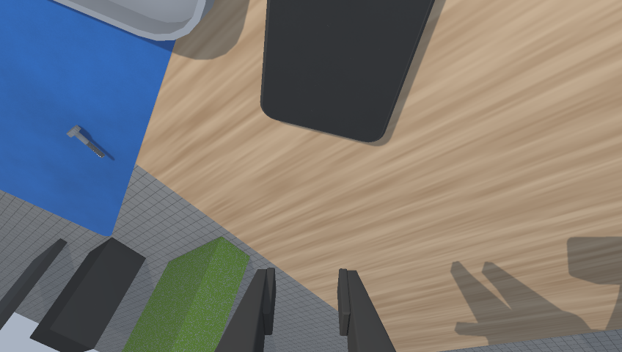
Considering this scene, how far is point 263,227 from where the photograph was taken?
1.096ft

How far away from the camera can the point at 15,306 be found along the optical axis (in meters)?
2.121

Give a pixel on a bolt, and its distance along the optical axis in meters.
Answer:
(84, 140), 0.290 meters

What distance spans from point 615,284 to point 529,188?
0.416 feet

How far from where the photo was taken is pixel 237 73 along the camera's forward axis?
9.05 inches

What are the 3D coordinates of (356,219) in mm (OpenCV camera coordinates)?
(35, 34, 302)

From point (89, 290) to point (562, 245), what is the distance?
231.2cm

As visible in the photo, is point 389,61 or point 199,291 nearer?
point 389,61

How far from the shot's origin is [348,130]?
0.763 feet

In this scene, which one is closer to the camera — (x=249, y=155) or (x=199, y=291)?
(x=249, y=155)

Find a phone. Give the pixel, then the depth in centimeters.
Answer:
(339, 62), 20.3 centimeters

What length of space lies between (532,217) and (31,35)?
33.9 cm

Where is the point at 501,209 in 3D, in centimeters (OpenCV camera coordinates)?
(12.8, 2.2, 26.4)

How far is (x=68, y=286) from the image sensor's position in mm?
2223

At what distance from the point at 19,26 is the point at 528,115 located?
299 millimetres

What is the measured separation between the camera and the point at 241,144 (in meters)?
0.270

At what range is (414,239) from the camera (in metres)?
0.305

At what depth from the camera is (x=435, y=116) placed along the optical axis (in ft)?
0.735

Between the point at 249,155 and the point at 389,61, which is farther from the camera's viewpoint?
the point at 249,155
